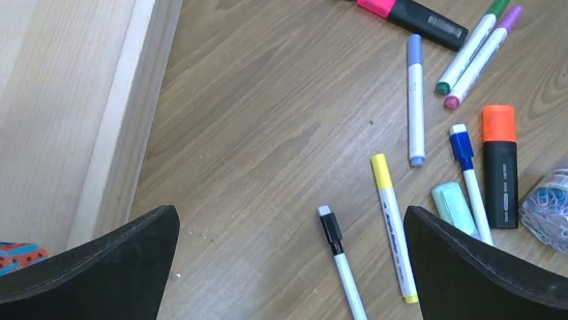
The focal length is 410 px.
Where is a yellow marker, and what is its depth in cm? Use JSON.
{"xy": [379, 162], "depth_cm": 34.4}
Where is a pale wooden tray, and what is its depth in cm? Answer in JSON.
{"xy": [78, 4], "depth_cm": 38.3}
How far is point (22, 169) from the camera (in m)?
0.34
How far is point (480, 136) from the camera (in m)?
0.36
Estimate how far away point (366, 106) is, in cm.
36.5
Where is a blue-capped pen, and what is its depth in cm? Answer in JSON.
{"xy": [461, 144], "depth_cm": 34.4}
